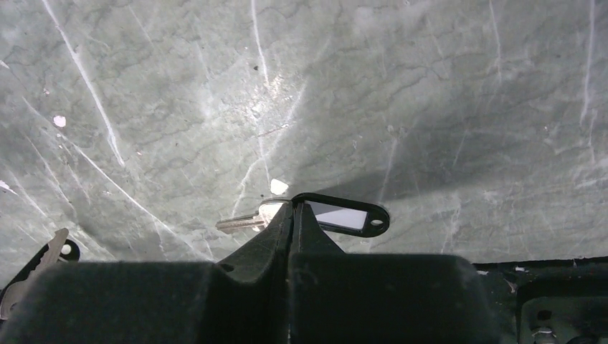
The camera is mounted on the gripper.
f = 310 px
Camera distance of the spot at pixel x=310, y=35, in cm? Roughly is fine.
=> 10cm
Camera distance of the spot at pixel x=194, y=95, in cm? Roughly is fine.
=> 12cm
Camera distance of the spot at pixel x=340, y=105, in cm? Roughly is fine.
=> 11cm
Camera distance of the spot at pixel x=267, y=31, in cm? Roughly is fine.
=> 10cm
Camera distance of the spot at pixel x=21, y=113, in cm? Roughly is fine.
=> 14cm
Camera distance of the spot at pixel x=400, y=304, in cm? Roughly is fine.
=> 3cm
